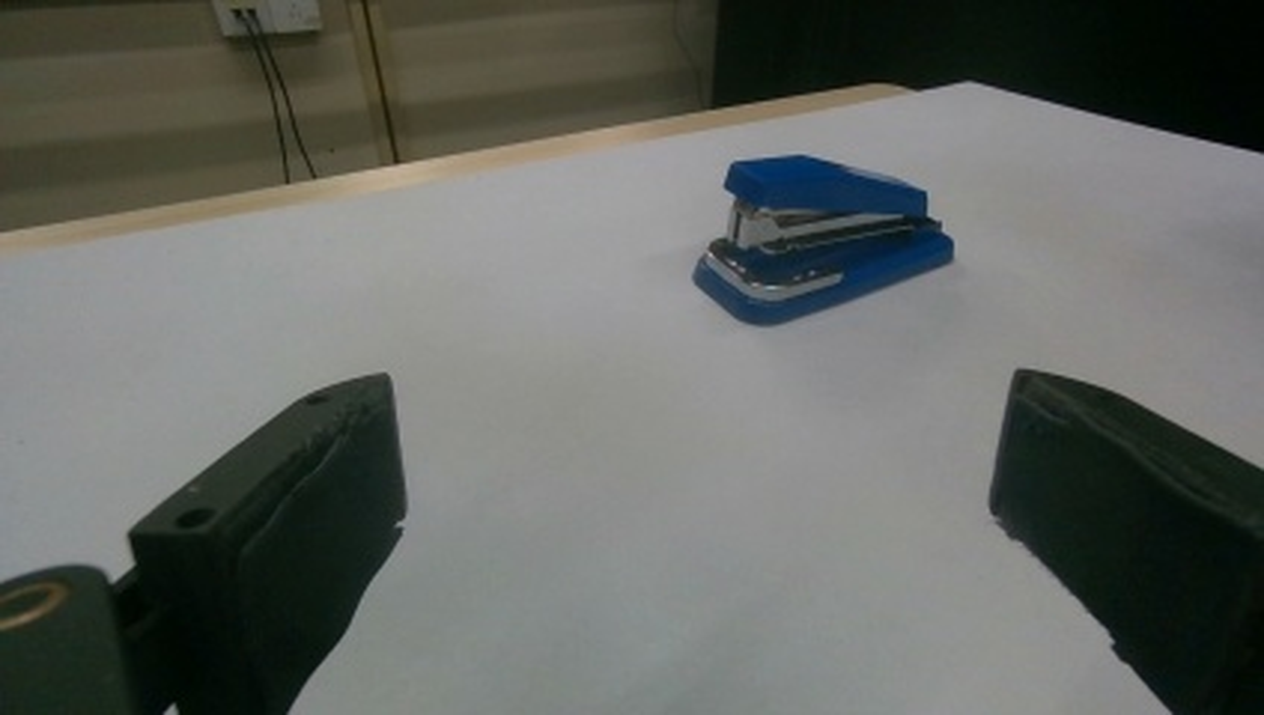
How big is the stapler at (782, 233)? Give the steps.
Real size: about 11.4 cm
Opposite edges: (698, 262), (918, 188)
Size in pixels = sqrt((918 - 698)^2 + (262 - 188)^2) = 232 px
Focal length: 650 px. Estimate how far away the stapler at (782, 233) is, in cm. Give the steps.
Distance from the camera = focal length * real size / size in pixels = 650 * 11.4 / 232 = 31.9 cm
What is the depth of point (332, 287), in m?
0.306
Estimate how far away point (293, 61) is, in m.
1.252
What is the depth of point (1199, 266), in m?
0.334
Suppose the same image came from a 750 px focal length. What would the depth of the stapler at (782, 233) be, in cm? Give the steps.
Distance from the camera = focal length * real size / size in pixels = 750 * 11.4 / 232 = 36.9 cm
